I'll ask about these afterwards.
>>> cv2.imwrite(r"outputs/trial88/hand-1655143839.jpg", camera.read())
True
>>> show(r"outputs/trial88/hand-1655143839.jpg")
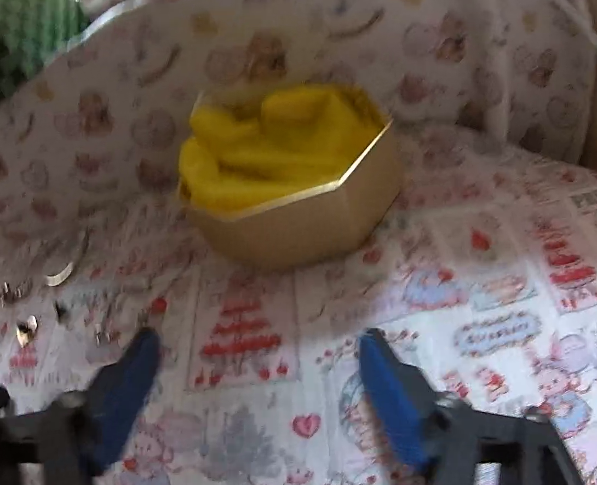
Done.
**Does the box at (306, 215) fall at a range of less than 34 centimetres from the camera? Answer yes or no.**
yes

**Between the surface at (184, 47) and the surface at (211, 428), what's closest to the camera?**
the surface at (211, 428)

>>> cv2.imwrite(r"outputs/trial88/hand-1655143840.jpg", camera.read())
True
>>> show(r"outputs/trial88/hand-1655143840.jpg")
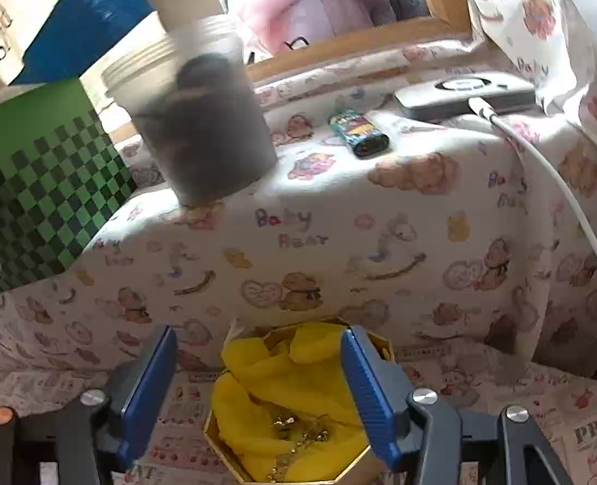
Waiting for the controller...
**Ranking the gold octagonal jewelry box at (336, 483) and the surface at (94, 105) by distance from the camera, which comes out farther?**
the surface at (94, 105)

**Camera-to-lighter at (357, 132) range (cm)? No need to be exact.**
19 centimetres

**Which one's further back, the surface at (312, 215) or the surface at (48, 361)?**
the surface at (48, 361)

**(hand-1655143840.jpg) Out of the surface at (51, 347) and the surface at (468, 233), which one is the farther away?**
the surface at (51, 347)

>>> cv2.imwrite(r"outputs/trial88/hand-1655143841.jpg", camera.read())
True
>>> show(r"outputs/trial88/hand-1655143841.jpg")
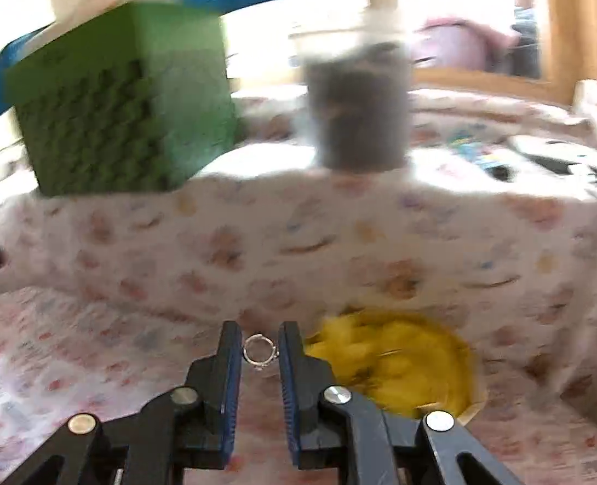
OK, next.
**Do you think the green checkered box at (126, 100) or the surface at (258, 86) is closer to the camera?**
the green checkered box at (126, 100)

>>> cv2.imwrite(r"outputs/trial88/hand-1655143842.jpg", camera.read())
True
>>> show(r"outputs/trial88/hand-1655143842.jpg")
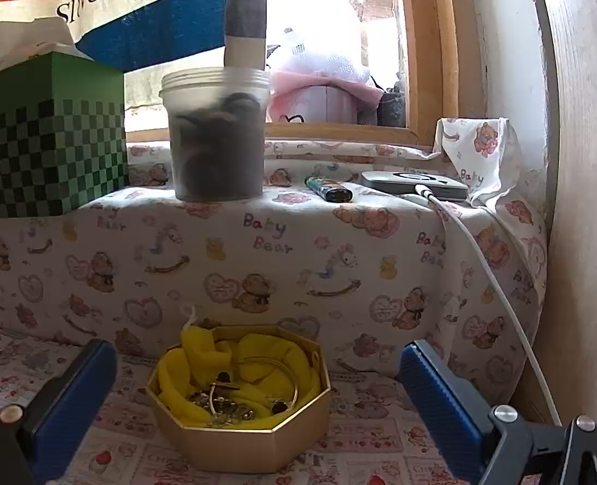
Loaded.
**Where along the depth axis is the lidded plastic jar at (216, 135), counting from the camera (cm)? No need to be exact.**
24 centimetres

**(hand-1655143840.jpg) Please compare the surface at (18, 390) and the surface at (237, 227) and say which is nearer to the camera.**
the surface at (237, 227)

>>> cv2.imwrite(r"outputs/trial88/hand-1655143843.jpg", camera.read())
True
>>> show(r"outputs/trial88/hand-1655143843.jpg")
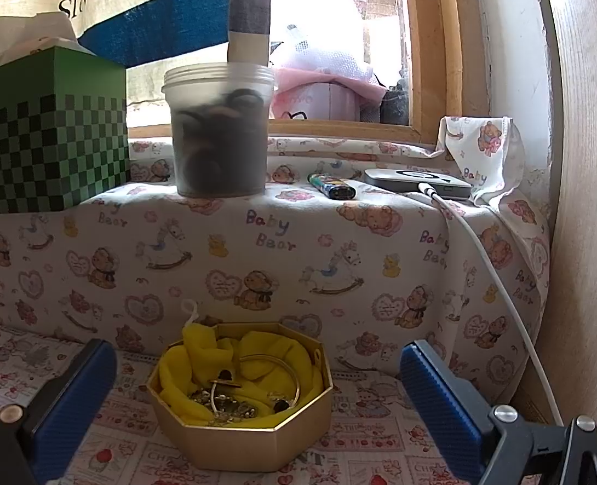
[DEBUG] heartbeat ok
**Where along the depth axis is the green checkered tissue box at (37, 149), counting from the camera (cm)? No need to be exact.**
19 centimetres

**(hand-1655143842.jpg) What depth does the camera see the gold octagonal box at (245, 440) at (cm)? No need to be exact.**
16 centimetres

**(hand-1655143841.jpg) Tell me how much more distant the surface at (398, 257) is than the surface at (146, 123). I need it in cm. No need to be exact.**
3 centimetres

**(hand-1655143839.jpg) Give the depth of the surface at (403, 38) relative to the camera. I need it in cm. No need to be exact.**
18 centimetres

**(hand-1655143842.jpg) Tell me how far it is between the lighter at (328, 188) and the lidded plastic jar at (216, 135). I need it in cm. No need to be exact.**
10 centimetres

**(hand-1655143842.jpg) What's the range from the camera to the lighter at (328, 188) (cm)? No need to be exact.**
26 centimetres

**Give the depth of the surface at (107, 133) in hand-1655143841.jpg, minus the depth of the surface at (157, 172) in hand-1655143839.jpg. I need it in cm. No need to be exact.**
-6 centimetres

